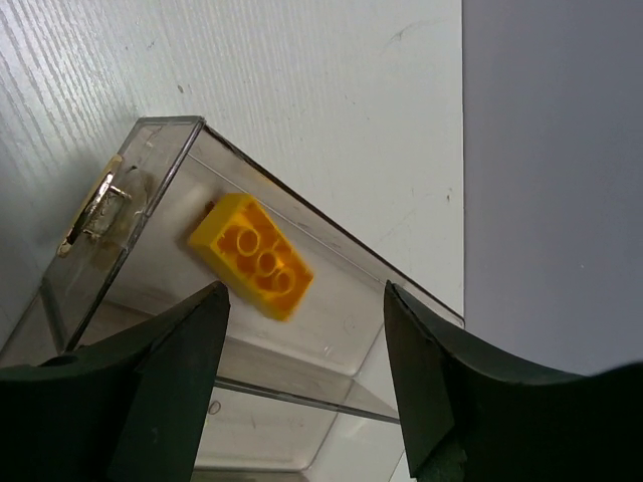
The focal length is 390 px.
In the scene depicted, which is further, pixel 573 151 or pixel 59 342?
pixel 573 151

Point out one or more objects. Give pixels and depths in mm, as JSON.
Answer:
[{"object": "end bin", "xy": [161, 166], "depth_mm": 119}, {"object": "orange-yellow brick", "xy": [251, 258], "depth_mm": 182}]

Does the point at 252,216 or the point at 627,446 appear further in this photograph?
the point at 252,216

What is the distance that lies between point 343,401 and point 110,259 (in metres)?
0.151

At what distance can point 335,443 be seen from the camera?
310 millimetres

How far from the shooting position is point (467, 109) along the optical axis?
308 mm

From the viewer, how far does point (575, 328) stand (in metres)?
0.318

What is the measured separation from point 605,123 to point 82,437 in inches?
11.98

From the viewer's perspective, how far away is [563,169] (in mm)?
276

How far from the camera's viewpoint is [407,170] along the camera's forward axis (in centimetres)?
28.1

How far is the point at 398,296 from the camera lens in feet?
0.417

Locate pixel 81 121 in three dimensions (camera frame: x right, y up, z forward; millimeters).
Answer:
(-93, 49, 152)

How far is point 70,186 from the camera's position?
0.508 ft

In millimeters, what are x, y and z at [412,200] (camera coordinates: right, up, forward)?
(67, 35, 293)

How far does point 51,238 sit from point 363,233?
17.8 centimetres

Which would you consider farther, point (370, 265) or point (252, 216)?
point (370, 265)

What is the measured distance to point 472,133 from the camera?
1.031 ft

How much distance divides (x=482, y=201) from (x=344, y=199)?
0.150 m
